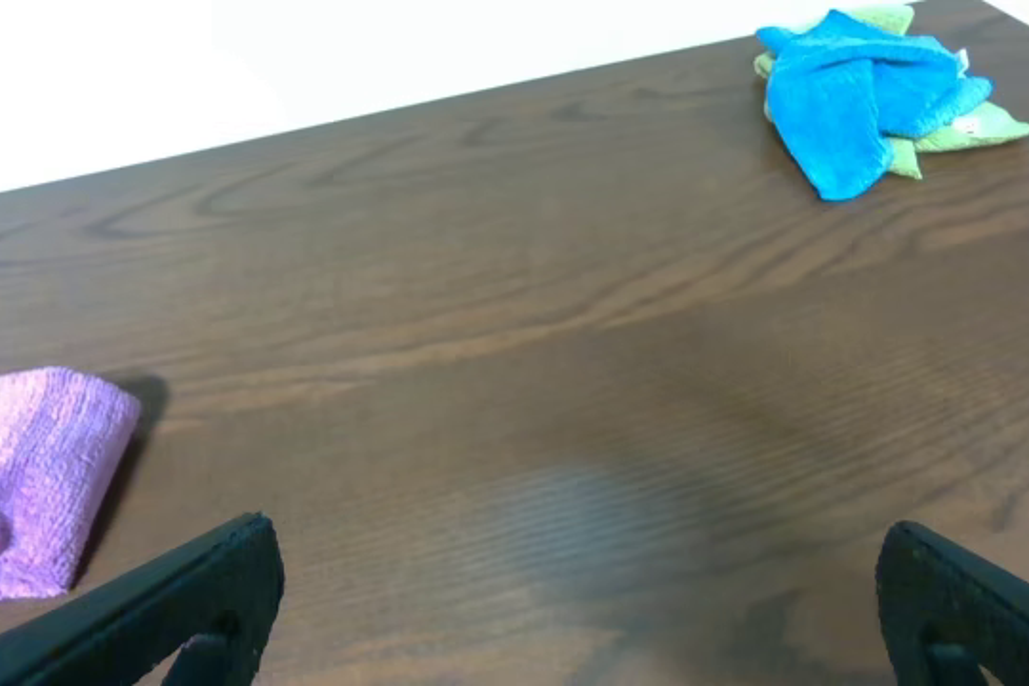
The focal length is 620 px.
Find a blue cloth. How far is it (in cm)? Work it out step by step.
Pixel: (867, 84)
Edges: (781, 134), (910, 36)
Span in pixels = √((910 − 781)² + (134 − 36)²) = 162 px
Actual span ≈ 13.1 cm
Depth = focal length × actual span / span in pixels = 620 × 13.1 / 162 = 50.1 cm
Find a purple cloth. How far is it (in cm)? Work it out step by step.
Pixel: (50, 416)
Edges: (54, 368), (54, 595)
Span in pixels = 595 − 368 = 227 px
Actual span ≈ 12.2 cm
Depth = focal length × actual span / span in pixels = 620 × 12.2 / 227 = 33.3 cm
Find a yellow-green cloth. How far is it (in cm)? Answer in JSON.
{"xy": [986, 126], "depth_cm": 47.7}
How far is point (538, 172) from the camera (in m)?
0.51
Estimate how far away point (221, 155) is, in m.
0.59
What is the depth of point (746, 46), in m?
0.62
